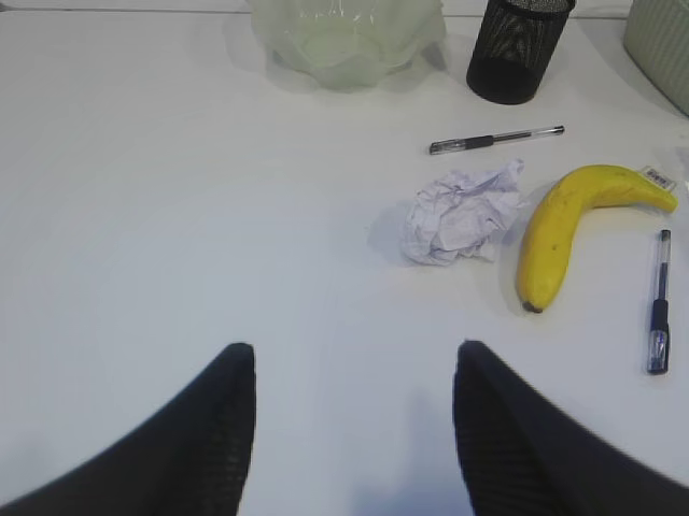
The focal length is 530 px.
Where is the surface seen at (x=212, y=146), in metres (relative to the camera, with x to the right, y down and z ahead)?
(-0.125, -0.089, 0.501)

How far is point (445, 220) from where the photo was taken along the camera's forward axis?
414 millimetres

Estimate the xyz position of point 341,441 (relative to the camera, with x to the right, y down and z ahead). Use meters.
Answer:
(-0.002, 0.126, 0.335)

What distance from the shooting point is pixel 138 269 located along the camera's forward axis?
0.406 meters

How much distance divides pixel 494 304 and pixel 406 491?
157mm

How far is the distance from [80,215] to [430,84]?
1.246ft

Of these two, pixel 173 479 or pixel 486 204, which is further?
pixel 486 204

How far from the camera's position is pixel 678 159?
541 mm

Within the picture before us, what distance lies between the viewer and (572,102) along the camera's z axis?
1.930 feet

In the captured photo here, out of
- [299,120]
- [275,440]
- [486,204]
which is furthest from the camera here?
[299,120]

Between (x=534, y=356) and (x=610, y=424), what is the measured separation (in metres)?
0.063

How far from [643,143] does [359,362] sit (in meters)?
0.397

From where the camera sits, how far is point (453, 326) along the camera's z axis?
1.296ft

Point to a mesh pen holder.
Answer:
(517,48)

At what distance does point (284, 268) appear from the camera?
417mm

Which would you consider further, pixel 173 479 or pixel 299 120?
pixel 299 120

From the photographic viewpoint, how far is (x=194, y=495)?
0.079m

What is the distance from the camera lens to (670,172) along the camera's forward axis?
52.6cm
